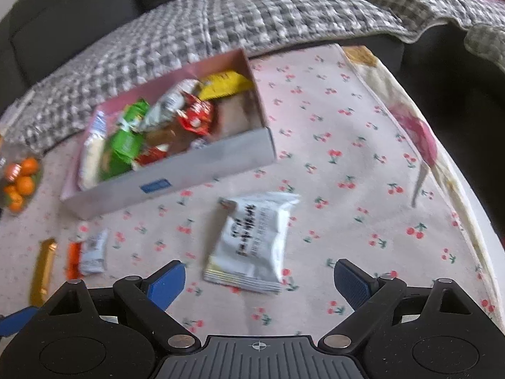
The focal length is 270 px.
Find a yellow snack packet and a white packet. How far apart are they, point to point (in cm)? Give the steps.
Yellow snack packet: at (224, 83), depth ≈ 30.2 cm
White packet: at (246, 259), depth ≈ 19.9 cm
Gap in the image plane ≈ 18.9 cm
Depth gap = 30.2 − 19.9 = 10.3 cm
Total distance = √(gap in the image plane² + depth gap²) = √(18.9² + 10.3²) = 21.5 cm
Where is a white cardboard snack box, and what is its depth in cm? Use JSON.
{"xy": [250, 149], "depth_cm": 24.2}
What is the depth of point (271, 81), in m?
0.343
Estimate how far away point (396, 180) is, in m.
0.217
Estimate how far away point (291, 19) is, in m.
0.352
